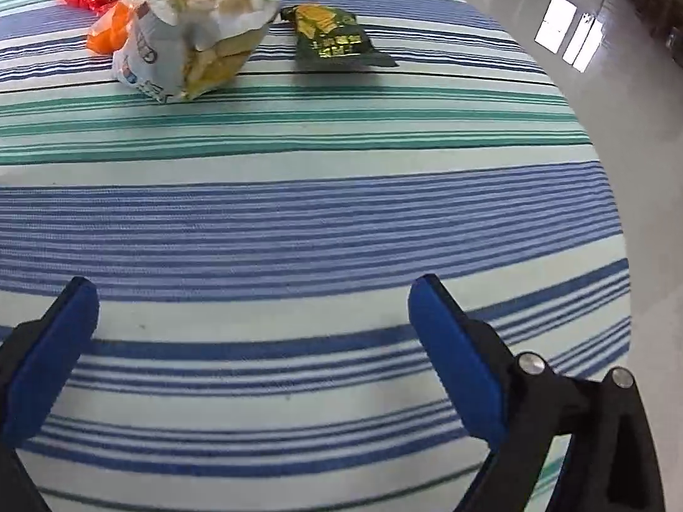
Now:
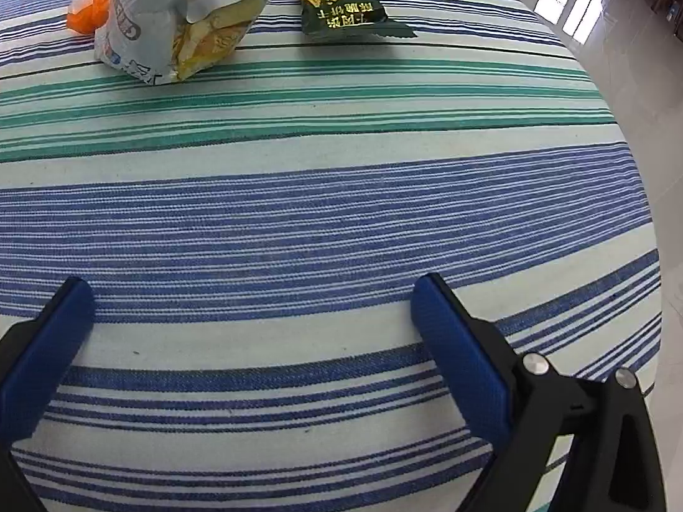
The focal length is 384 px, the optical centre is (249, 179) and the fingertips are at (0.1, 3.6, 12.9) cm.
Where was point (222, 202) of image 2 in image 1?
[222, 204]
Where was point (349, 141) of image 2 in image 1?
[334, 157]
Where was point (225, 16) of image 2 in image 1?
[229, 46]
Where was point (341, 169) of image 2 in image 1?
[326, 180]
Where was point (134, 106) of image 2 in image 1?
[147, 120]
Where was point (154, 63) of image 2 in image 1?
[167, 84]
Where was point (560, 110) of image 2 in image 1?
[534, 132]
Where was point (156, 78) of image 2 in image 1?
[167, 97]
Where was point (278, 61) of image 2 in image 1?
[274, 86]
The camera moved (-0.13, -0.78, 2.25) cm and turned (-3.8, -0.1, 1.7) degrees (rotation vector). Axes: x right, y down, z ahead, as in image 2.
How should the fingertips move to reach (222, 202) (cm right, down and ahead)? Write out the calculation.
Same point in image 1: (222, 204)
Lens distortion: small
Corrected for the turn = (222, 204) rotated by (3.8, 0.1, -1.7) degrees = (223, 179)
Parallax in y = 179 − 202 = -23 px
Pixels from centre = 179 − 179 = 0 px
Depth = (focal length × move down − pixels from centre × move ahead) / parallax = (384 × (-0.78) − 0 × 2.25) / (-23) = (-299.52 − 0) / (-23) = -299.52 / (-23) = 13.0 cm
Right of the camera = (x − centre x) × depth / focal length = (222 − 249) × 13.0 / 384 = -0.9 cm
Down from the camera = (y − centre y) × depth / focal length = (202 − 179) × 13.0 / 384 = 0.8 cm
From the fingertips = (right, down, depth) − fingertips = (-0.9, 0.8, 13.0) − (0.1, 3.6, 12.9) = (-1.0, -2.8, 0.1) cm
Between the fingers? no
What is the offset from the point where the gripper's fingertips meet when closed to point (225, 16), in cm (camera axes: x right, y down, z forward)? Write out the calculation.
Same point in image 1: (229, 46)
Lens distortion: small
Corrected for the turn = (229, 46) rotated by (3.8, 0.1, -1.7) degrees = (225, 17)
Parallax in y = 17 − 16 = 1 px, too small to triangulate
Depth by eye ≈ 13.5 cm
Right of the camera ≈ -0.9 cm
Down from the camera ≈ -6.1 cm
From the fingertips = (right, down, depth) − fingertips = (-0.9, -6.1, 13.5) − (0.1, 3.6, 12.9) = (-1.0, -9.7, 0.6) cm
Between the fingers? no
